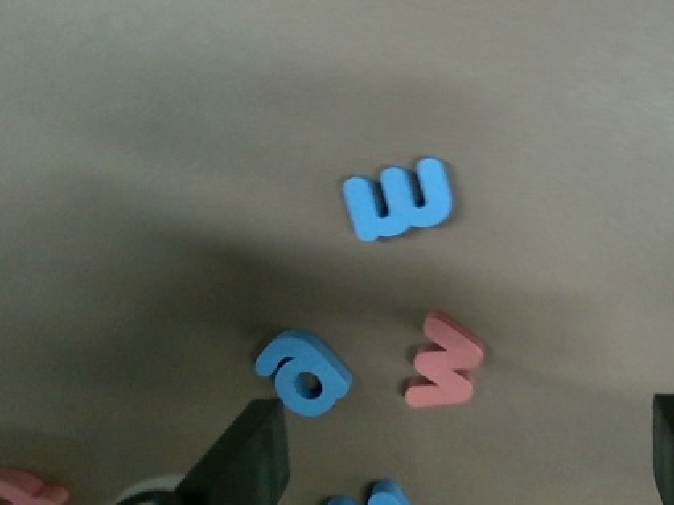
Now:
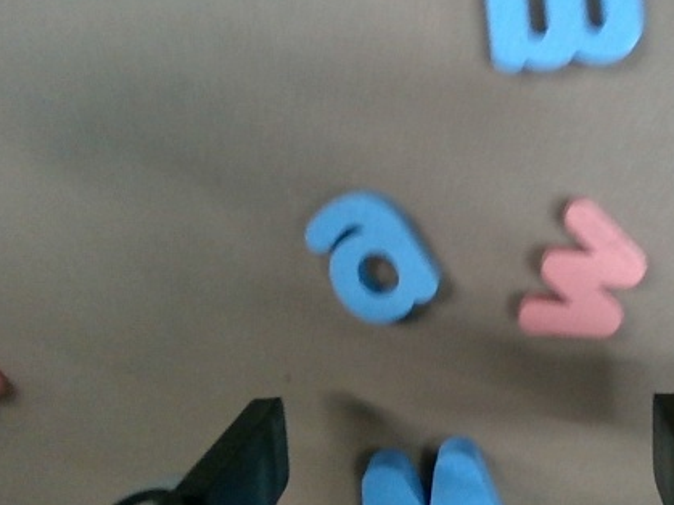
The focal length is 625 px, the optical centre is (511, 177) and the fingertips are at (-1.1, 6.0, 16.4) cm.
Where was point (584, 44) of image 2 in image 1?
[415, 218]
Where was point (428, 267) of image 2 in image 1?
[340, 374]
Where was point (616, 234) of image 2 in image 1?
[461, 334]
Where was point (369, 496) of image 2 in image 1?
out of view
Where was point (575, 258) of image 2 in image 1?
[436, 353]
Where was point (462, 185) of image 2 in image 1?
[354, 317]
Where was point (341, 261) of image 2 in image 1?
[282, 380]
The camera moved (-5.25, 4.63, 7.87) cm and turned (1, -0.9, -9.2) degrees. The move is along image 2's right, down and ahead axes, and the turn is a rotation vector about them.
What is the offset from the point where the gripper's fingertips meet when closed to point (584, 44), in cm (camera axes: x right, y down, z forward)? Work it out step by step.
Match in image 1: (415, 218)
Lens distortion: small
Corrected for the turn = (415, 218) rotated by (-1, 0.9, 9.2) degrees = (419, 214)
Disparity in y = 214 - 44 = 170 px
Pixels from centre = 214 - 177 = 37 px
Depth = (focal length × move down - pixels from centre × move ahead) / disparity = (625 × 4.63 - 37 × 7.87) / 170 = (2893.75 - 291.19) / 170 = 2602.56 / 170 = 15.3 cm
Right of the camera = (x - centre x) × depth / focal length = (584 - 511) × 15.3 / 625 = 1.8 cm
Down from the camera = (y - centre y) × depth / focal length = (44 - 177) × 15.3 / 625 = -3.3 cm
Offset = (right, down, depth) - fingertips = (1.8, -3.3, 15.3) - (-1.1, 6.0, 16.4) = (2.9, -9.3, -1.1) cm
Between the fingers? no
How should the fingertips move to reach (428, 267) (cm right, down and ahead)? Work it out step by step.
Match in image 1: (340, 374)
Lens distortion: small
Corrected for the turn = (340, 374) rotated by (-1, 0.9, 9.2) degrees = (319, 356)
Disparity in x = 319 - 428 = -109 px
Pixels from centre = 319 - 511 = -192 px
Depth = (focal length × move right - pixels from centre × move ahead) / disparity = (625 × (-5.25) - (-192) × 7.87) / (-109) = (-3281.25 - (-1511.04)) / (-109) = -1770.21 / (-109) = 16.2 cm
Right of the camera = (x - centre x) × depth / focal length = (428 - 511) × 16.2 / 625 = -2.2 cm
Down from the camera = (y - centre y) × depth / focal length = (267 - 177) × 16.2 / 625 = 2.3 cm
Offset = (right, down, depth) - fingertips = (-2.2, 2.3, 16.2) - (-1.1, 6.0, 16.4) = (-1.1, -3.7, -0.2) cm
Between the fingers? no
